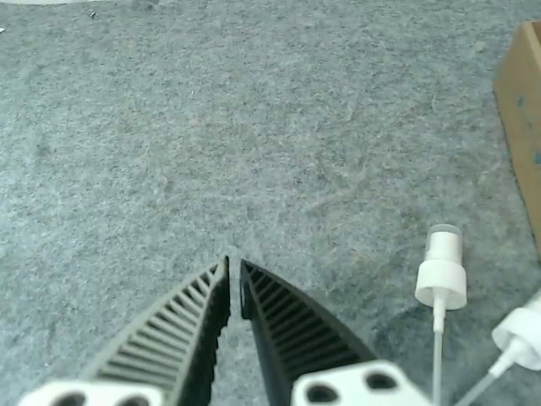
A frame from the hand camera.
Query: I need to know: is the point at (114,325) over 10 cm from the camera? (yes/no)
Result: Yes
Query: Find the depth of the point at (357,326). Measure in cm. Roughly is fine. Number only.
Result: 21
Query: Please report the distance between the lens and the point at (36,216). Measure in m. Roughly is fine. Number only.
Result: 0.27
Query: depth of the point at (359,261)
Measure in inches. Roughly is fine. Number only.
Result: 9
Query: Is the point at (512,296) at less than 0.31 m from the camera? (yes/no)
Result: Yes
